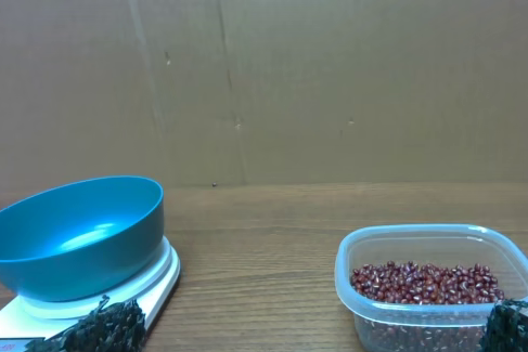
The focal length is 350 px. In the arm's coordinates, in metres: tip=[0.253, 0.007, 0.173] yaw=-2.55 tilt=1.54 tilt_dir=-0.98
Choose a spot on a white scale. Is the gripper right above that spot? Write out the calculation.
White scale: pixel (31, 320)
Spot straight below the gripper: below the picture
Offset right in the picture ≈ -0.277 m
Offset up in the picture ≈ 0.172 m
Picture right, in the arm's axes = (cos(yaw), sin(yaw)) = (cos(-2.55), sin(-2.55)) = (-0.830, -0.558)
Picture up, in the arm's axes = (-sin(yaw), cos(yaw)) = (0.558, -0.830)
Move = offset right · picture right + offset up · picture up = -0.277 · (-0.830, -0.558) + 0.172 · (0.558, -0.830) = (0.326, 0.012) m
New position = tip + move = (0.253, 0.007) + (0.326, 0.012) = (0.579, 0.019) m
Distance to move = √(0.326² + 0.012²) = 0.326 m
Lined up (within 0.02 m)? 0.326 ≥ 0.02, so no
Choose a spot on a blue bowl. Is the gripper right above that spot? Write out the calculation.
Blue bowl: pixel (65, 253)
Spot straight below the gripper: below the picture
Offset right in the picture ≈ -0.210 m
Offset up in the picture ≈ 0.164 m
Picture right, in the arm's axes = (cos(yaw), sin(yaw)) = (cos(-2.55), sin(-2.55)) = (-0.830, -0.558)
Picture up, in the arm's axes = (-sin(yaw), cos(yaw)) = (0.558, -0.830)
Move = offset right · picture right + offset up · picture up = -0.210 · (-0.830, -0.558) + 0.164 · (0.558, -0.830) = (0.266, -0.019) m
New position = tip + move = (0.253, 0.007) + (0.266, -0.019) = (0.519, -0.012) m
Distance to move = √(0.266² + (-0.019)²) = 0.267 m
Lined up (within 0.02 m)? 0.267 ≥ 0.02, so no
